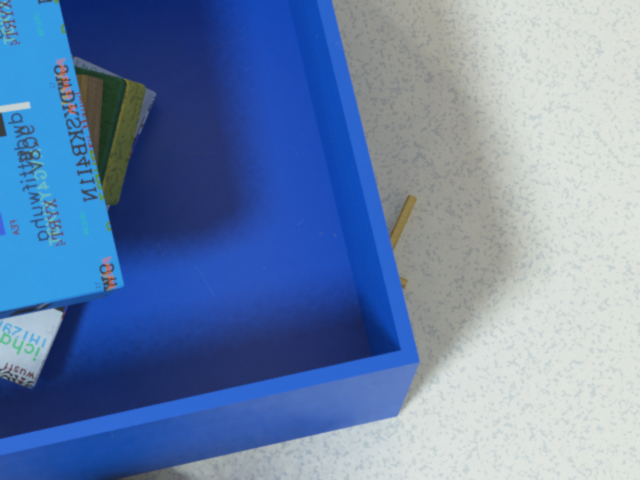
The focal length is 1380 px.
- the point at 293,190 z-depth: 29.4 inches
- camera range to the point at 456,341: 28.7 inches
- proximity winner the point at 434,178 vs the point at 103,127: the point at 103,127
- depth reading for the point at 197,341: 28.6 inches
